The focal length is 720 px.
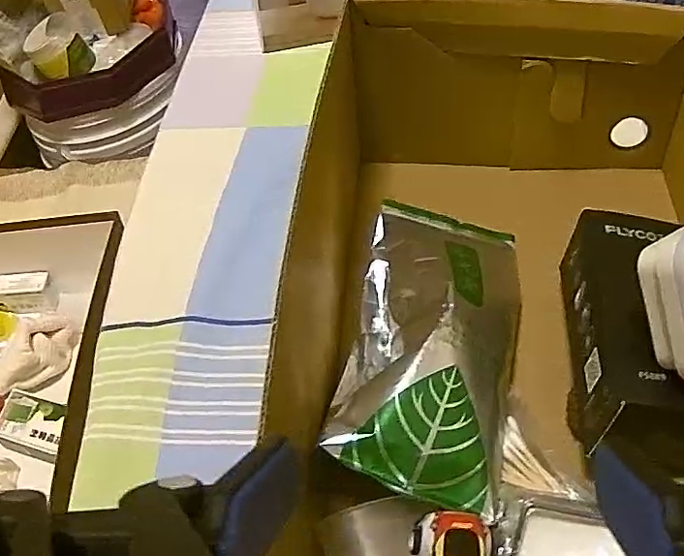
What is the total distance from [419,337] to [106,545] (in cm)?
24.6

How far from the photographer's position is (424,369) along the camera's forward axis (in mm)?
312

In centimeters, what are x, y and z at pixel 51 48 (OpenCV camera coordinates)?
(-43.6, -33.1, 97.1)

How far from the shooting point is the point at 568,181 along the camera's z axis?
1.491 feet

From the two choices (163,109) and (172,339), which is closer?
(172,339)

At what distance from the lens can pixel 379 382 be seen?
316mm

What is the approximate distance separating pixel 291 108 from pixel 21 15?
714 mm

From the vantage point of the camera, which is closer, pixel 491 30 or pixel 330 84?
pixel 330 84

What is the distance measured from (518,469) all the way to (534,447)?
0.01 meters

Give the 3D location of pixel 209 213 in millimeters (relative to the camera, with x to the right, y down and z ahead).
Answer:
(-86, -41, 464)

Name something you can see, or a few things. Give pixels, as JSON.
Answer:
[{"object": "cardboard box", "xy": [314, 204]}]

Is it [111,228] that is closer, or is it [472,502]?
[472,502]

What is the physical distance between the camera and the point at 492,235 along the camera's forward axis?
41.4 cm

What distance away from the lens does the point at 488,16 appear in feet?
1.25

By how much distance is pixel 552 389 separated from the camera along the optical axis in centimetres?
35.6

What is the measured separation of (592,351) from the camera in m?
0.31

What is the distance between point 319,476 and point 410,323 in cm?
8.7

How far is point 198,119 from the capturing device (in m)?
0.53
